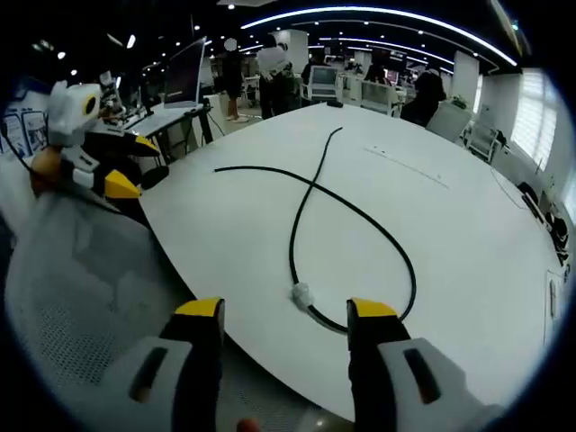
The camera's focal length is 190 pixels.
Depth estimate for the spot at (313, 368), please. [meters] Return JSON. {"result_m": 0.162}
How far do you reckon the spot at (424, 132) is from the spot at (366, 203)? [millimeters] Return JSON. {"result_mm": 790}
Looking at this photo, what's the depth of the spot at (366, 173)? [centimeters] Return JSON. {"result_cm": 42.8}
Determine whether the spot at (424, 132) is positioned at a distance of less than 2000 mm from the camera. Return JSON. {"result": true}
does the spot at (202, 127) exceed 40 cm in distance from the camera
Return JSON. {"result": true}
